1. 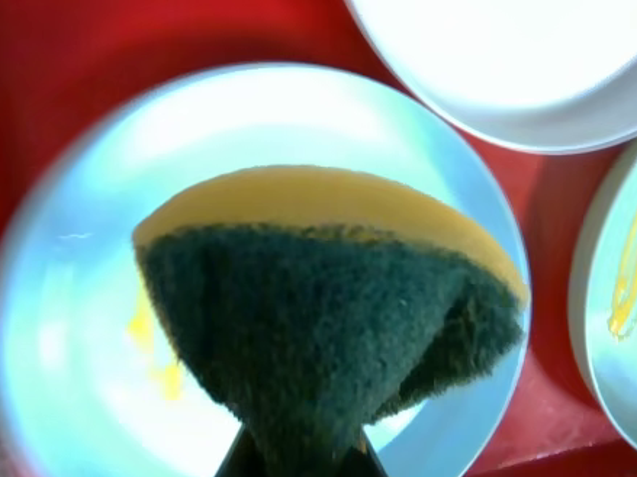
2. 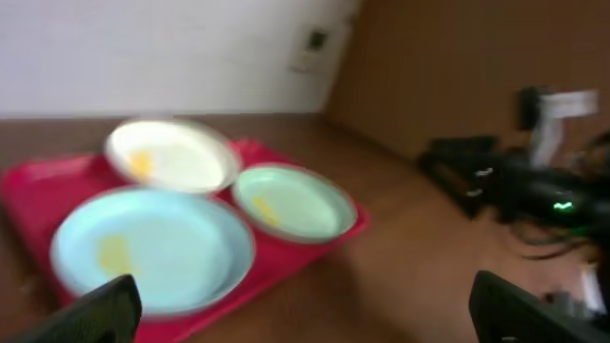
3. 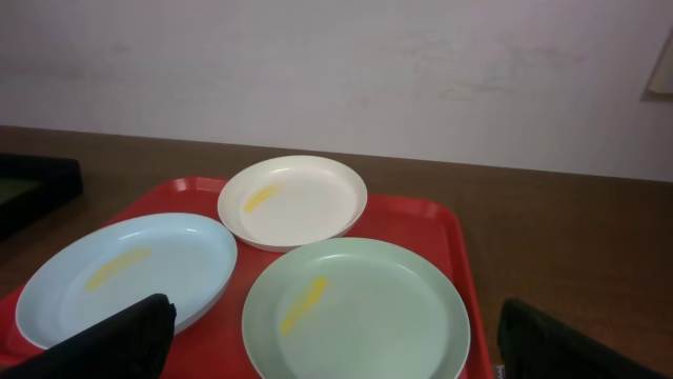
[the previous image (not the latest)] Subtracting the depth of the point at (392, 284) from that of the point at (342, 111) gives sixty-seven centimetres.
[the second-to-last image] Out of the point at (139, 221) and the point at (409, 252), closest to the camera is the point at (139, 221).
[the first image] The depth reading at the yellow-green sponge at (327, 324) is seven centimetres.
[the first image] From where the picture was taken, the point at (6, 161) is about fifteen centimetres away.
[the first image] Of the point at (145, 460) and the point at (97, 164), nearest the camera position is the point at (97, 164).
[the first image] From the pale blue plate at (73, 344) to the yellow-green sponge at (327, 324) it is thirteen centimetres.
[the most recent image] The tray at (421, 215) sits forty-four centimetres from the camera.
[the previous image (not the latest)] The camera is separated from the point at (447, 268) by fifty centimetres.
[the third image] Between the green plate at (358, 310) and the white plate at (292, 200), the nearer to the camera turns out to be the green plate.
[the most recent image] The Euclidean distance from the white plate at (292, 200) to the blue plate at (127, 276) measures twenty-one centimetres.
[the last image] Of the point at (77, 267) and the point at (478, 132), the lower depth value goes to the point at (77, 267).
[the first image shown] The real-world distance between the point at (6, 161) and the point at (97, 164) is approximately four centimetres.
